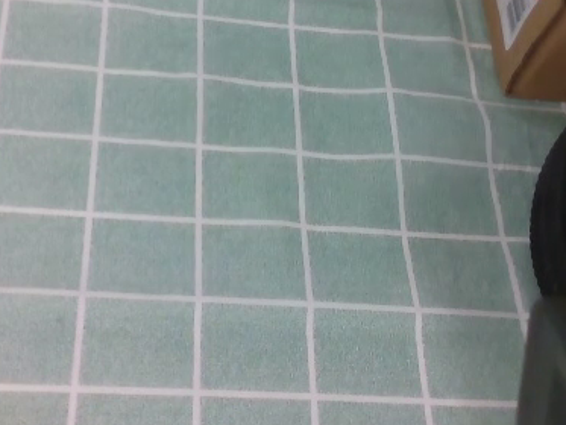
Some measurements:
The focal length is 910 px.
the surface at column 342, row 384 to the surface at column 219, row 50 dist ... 0.179 m
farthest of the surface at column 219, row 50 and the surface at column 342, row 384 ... the surface at column 219, row 50
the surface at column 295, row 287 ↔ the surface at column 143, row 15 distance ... 0.164 m
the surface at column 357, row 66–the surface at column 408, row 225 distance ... 0.094 m
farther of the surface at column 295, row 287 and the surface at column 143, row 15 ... the surface at column 143, row 15
